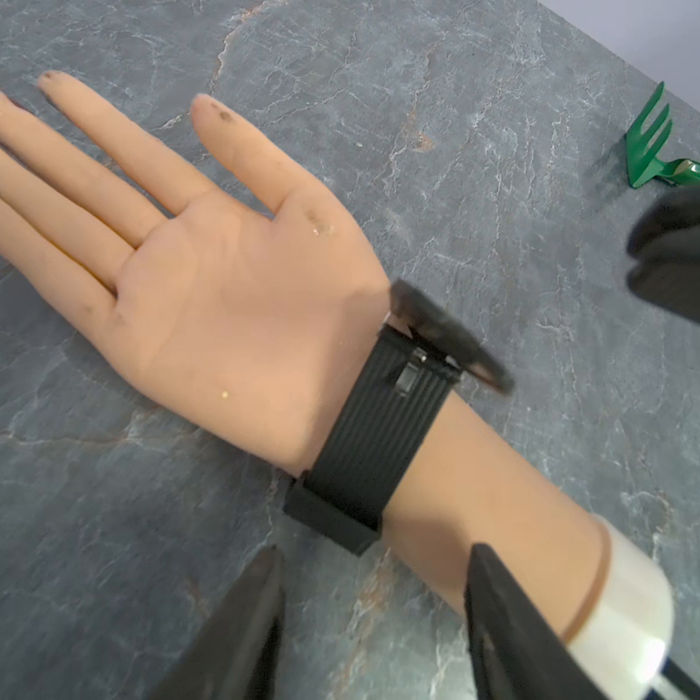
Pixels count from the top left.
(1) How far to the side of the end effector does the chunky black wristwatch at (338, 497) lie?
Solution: left by 0.9 centimeters
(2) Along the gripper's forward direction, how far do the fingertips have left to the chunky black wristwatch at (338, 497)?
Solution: around 1.9 centimeters
